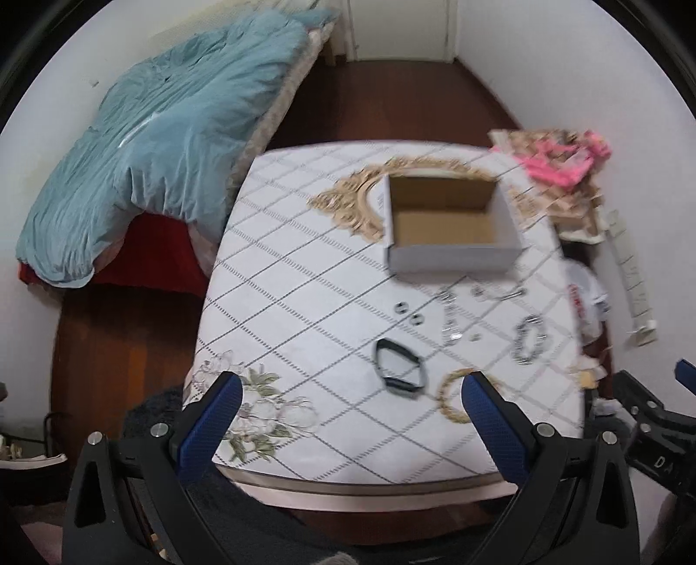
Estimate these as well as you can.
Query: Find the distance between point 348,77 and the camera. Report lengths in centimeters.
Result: 149.6
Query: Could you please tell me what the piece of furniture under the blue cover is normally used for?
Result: Sleeping or resting
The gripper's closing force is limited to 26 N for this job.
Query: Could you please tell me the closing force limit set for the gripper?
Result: 26 N
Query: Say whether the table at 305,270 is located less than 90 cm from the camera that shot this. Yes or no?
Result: Yes.
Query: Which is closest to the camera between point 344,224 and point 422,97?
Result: point 344,224
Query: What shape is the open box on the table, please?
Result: The open box is rectangular.
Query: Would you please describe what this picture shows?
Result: A gripper reaches over a white patterned tabletop holding an open box, a dark wristband and several pieces of jewelry, with a bed and a dark wood floor behind it.
